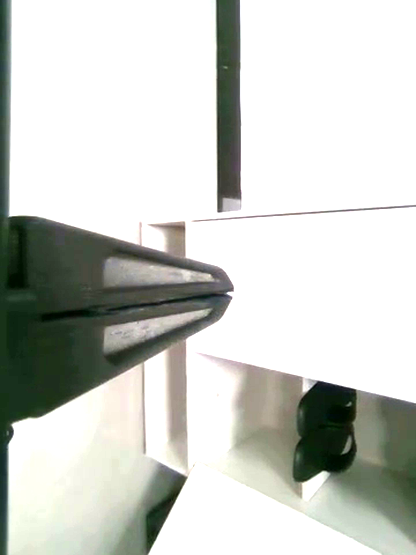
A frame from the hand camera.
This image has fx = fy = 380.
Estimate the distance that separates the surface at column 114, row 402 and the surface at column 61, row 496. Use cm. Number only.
17.8
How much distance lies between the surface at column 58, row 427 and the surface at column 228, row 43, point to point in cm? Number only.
90.9
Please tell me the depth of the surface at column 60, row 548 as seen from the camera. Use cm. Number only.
68.4
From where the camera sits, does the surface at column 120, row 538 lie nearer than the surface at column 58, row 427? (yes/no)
no
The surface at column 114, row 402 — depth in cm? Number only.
75.1
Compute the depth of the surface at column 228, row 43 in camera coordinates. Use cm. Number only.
88.0
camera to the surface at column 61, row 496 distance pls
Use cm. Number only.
68.0
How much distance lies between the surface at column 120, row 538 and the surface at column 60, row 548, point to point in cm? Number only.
13.7
